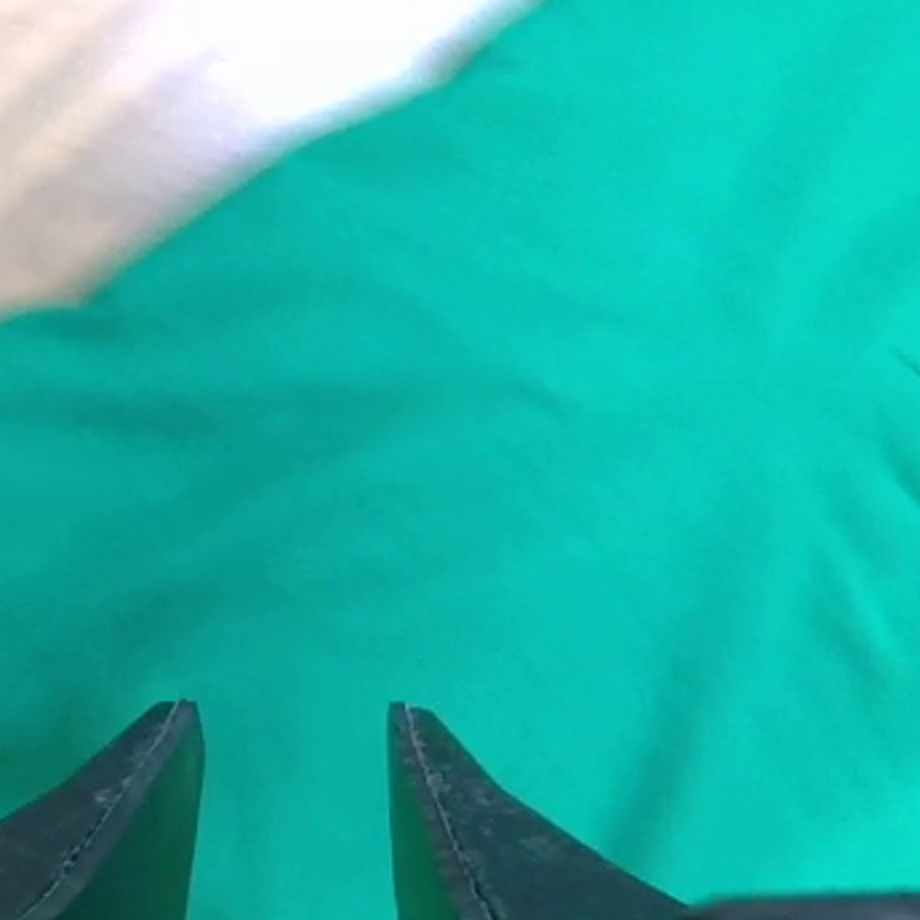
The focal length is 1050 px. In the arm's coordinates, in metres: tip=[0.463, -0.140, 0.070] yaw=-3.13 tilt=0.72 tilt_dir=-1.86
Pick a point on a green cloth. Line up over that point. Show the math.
Green cloth: at (673, 406)
Spot straight below the gripper: (242, 653)
Error right in the picture ≈ 0.088 m
Error up in the picture ≈ 0.042 m
Picture right, in the arm's axes = (cos(yaw), sin(yaw)) = (cos(-3.13), sin(-3.13)) = (-1.000, -0.012)
Picture up, in the arm's axes = (-sin(yaw), cos(yaw)) = (0.012, -1.000)
Move = error right × picture right + error up × picture up = 0.088 × (-1.000, -0.012) + 0.042 × (0.012, -1.000) = (-0.087, -0.043) m
New position = tip + move = (0.463, -0.140) + (-0.087, -0.043) = (0.376, -0.183) m
Distance to move = √((-0.087)² + (-0.043)²) = 0.097 m
Lined up already (within 0.02 m)? 0.097 ≥ 0.02, so no
